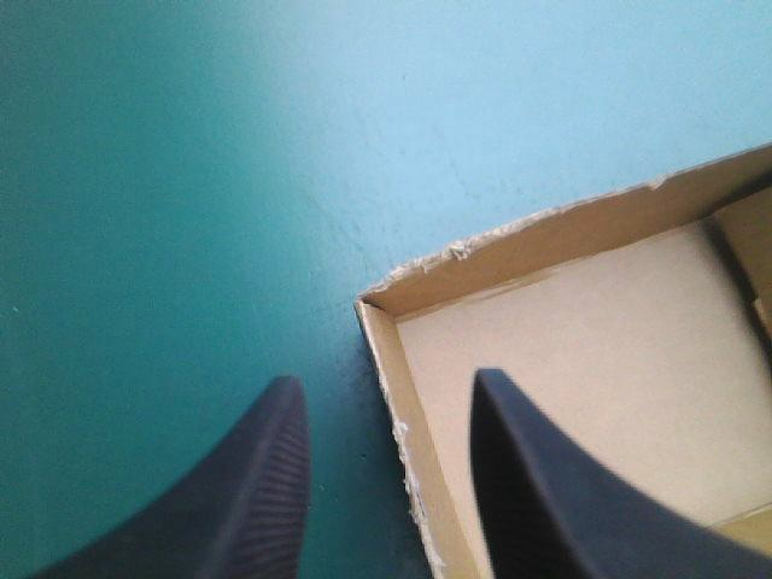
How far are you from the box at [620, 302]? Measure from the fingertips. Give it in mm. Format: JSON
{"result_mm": 287}
